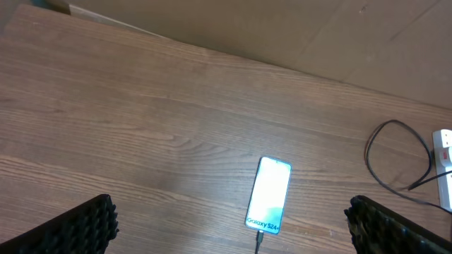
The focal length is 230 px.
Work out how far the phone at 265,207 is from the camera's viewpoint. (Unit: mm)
500 millimeters
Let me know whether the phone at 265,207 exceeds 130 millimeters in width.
No
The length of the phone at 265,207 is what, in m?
0.157 meters
